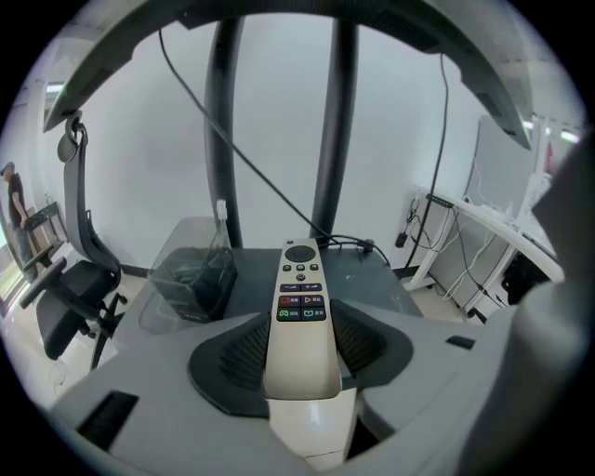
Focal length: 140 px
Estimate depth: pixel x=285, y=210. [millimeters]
669 millimeters
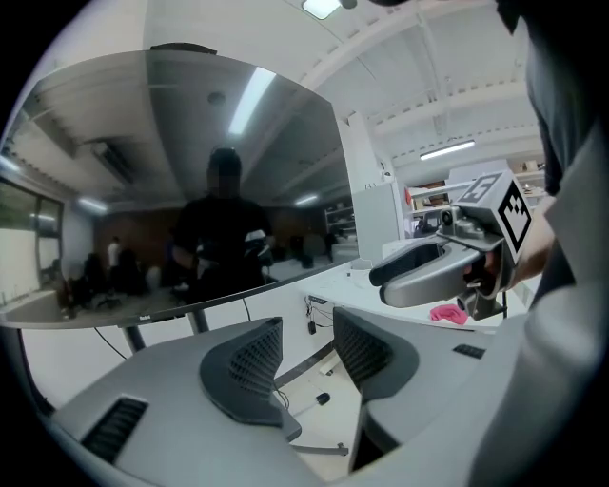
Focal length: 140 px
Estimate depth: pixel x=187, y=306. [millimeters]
197 millimeters
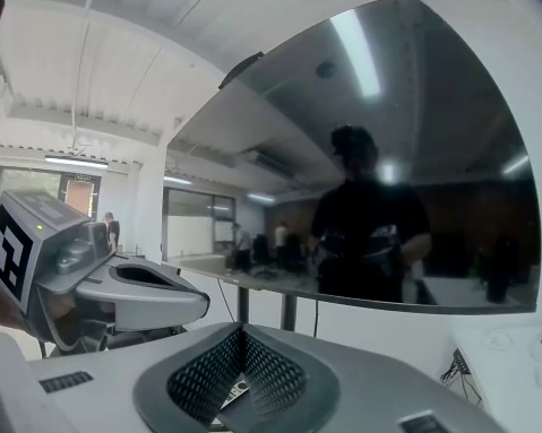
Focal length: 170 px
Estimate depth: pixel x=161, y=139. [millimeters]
2226 millimeters
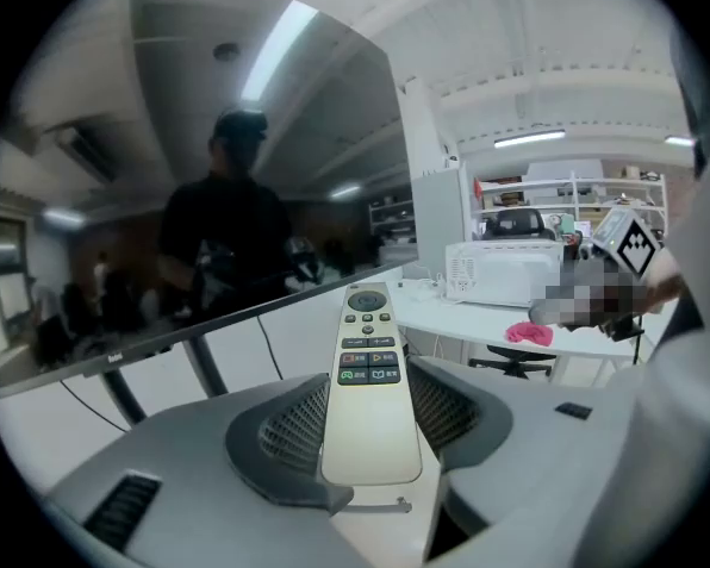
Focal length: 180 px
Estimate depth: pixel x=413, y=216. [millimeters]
456 millimeters
